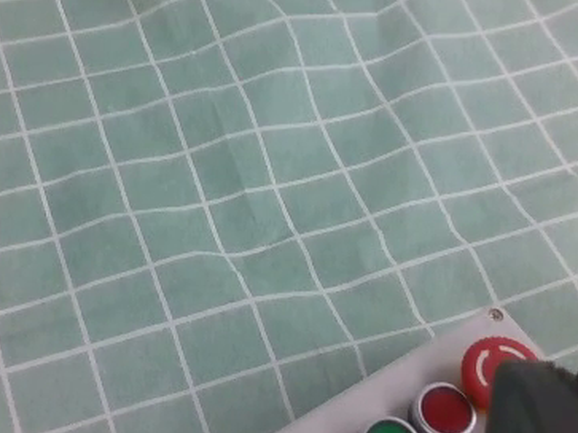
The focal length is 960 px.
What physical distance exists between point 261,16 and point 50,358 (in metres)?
0.289

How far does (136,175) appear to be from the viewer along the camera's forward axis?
0.595 m

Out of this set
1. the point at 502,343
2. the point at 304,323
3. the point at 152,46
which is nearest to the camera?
the point at 502,343

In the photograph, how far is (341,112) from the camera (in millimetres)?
644

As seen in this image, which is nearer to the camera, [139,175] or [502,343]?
[502,343]

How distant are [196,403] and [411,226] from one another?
176 mm

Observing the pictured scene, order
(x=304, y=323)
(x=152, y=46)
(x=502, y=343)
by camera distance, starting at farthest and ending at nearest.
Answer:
1. (x=152, y=46)
2. (x=304, y=323)
3. (x=502, y=343)

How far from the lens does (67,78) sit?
24.85 inches

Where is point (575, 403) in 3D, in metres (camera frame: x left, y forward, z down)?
(-0.030, 0.104, 0.020)

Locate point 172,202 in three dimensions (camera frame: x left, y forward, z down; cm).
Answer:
(7.1, 58.7, -0.8)

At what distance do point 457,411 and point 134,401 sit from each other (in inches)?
6.76

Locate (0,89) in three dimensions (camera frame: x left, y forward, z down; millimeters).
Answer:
(188, 619, -83)

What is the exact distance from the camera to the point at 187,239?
1.882 feet

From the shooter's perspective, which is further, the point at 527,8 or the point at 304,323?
the point at 527,8

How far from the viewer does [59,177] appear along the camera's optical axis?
23.15 inches

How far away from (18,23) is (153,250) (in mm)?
206

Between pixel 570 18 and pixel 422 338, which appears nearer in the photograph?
pixel 422 338

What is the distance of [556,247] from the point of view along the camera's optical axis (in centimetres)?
60.5

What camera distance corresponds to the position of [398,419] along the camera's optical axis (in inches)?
17.73

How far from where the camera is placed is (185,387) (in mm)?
523

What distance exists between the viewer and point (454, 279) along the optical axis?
22.95 inches

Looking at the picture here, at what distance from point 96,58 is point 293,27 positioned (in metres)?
0.138

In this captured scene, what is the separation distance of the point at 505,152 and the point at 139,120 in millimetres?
237
